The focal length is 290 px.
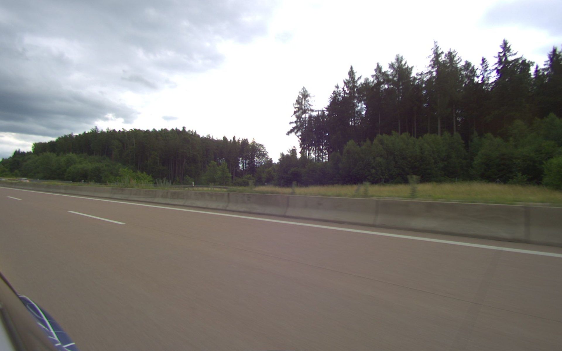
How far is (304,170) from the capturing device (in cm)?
6564

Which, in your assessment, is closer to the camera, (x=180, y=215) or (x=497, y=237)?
(x=497, y=237)

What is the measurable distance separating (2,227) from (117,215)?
364 centimetres

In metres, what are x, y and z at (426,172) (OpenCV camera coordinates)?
(26.01, -0.38, 50.65)

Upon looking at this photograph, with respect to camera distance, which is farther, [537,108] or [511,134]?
[537,108]

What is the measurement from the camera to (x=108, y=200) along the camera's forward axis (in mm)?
22044

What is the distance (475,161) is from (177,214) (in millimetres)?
50750

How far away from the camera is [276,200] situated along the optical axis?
455 inches

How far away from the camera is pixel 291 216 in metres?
10.8

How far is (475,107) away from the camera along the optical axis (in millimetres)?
69085

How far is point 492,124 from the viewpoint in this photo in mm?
70106

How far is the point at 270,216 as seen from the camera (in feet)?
37.5

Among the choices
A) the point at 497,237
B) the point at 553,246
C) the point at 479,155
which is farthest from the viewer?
the point at 479,155

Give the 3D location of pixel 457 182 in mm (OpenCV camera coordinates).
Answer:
(27328, 1195, 44173)

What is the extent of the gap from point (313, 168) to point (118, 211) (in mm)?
54374

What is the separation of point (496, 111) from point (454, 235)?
239ft

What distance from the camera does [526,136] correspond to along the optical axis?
174ft

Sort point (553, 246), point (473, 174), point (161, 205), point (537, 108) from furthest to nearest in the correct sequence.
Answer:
point (537, 108)
point (473, 174)
point (161, 205)
point (553, 246)

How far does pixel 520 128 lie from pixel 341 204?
2448 inches

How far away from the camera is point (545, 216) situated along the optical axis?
644 cm

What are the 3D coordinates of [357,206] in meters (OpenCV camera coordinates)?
(2.56, 0.99, 9.30)

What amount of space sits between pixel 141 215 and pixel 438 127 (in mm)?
75105

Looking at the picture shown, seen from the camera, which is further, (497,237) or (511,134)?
(511,134)
